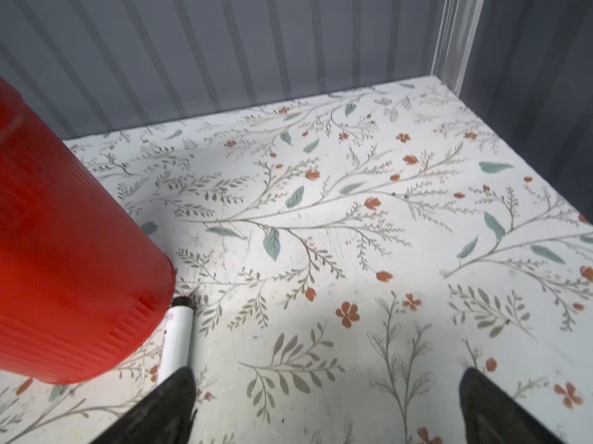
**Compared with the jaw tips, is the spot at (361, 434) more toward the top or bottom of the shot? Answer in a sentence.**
The spot at (361, 434) is nearer the bottom of the shot than the jaw tips.

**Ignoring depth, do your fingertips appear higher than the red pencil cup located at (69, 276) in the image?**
No.

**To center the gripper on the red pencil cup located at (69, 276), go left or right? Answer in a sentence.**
In the photo, the red pencil cup located at (69, 276) is found to the left of the gripper.

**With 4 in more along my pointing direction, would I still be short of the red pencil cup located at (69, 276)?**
No.

